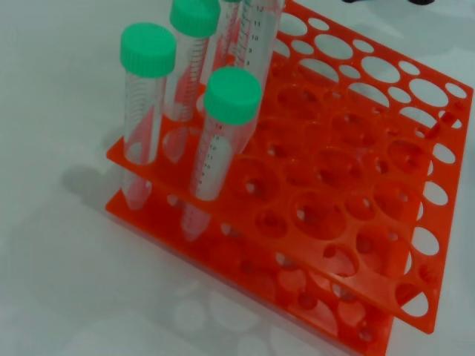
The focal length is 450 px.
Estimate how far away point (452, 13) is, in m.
0.496
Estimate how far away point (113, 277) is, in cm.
22.2
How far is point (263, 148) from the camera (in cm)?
23.1
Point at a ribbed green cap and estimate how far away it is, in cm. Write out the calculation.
Pixel: (147, 44)
Endpoints: (120, 50), (175, 50)
Size in pixels = 175 − 120 = 55 px
True size ≈ 1.9 cm
Depth = focal length × true size ÷ size in pixels = 450 × 1.9 ÷ 55 = 15.5 cm
